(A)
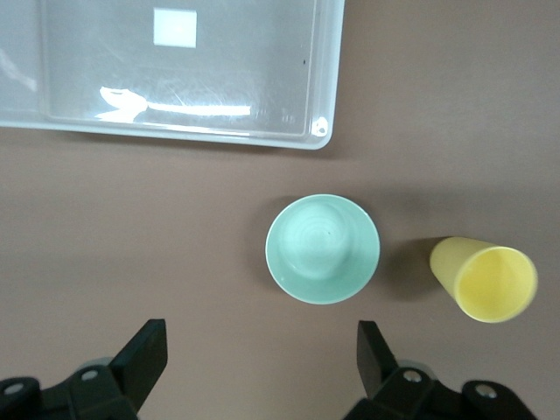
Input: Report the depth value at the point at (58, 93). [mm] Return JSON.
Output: {"value_mm": 370}
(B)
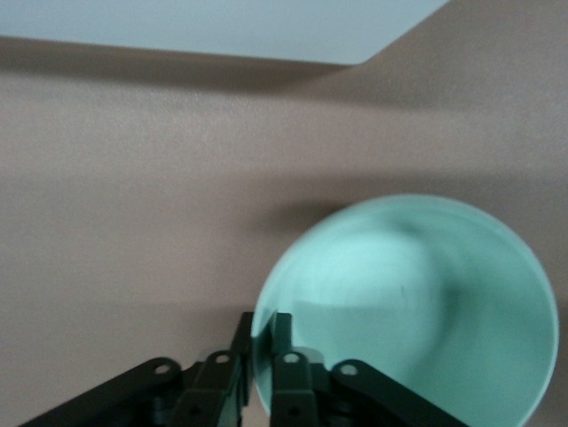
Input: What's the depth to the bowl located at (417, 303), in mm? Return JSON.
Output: {"value_mm": 185}
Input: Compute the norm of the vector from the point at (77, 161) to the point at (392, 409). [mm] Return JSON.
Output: {"value_mm": 171}
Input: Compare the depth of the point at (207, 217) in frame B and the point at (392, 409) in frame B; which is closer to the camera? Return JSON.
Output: {"value": "point at (392, 409) in frame B"}
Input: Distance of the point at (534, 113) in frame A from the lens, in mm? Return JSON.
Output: {"value_mm": 374}
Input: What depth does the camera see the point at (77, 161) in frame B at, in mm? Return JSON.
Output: {"value_mm": 168}
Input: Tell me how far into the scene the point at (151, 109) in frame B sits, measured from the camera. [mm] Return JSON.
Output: {"value_mm": 163}
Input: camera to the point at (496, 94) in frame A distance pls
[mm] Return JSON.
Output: {"value_mm": 371}
